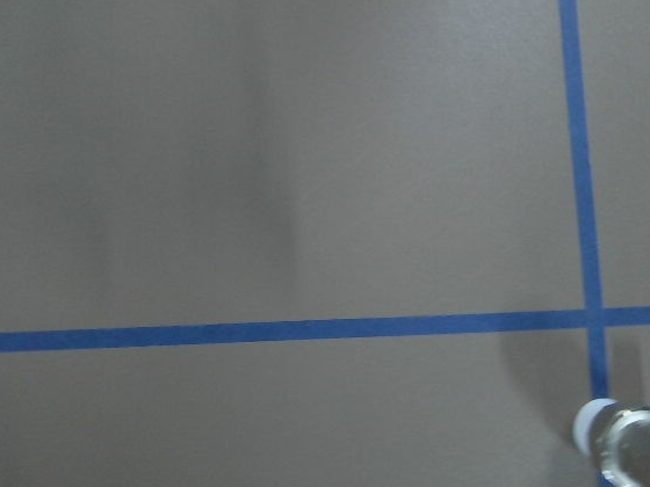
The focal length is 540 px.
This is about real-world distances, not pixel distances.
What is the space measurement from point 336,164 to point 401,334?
0.318ft

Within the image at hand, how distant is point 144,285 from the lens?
283 mm

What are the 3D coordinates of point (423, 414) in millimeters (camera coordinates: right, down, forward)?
(52, 90, 284)

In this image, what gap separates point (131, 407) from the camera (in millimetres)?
281

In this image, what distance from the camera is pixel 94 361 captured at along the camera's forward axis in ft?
0.923

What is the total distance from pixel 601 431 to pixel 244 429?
0.178 metres

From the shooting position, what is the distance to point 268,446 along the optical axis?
0.282 meters

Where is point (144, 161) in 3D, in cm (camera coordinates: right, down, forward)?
(-9.5, -4.3, 28.4)

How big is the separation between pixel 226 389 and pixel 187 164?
0.120 m

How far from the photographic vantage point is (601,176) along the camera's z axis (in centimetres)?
28.9

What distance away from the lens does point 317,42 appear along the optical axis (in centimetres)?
28.7

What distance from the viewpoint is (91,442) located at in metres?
0.280

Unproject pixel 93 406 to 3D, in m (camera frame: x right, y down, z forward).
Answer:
(-0.119, 0.084, 0.281)

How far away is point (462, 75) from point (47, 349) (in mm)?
262

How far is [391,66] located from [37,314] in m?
0.226

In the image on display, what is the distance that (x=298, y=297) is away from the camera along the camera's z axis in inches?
11.18

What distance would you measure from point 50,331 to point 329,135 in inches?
6.96

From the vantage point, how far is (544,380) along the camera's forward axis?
0.285m
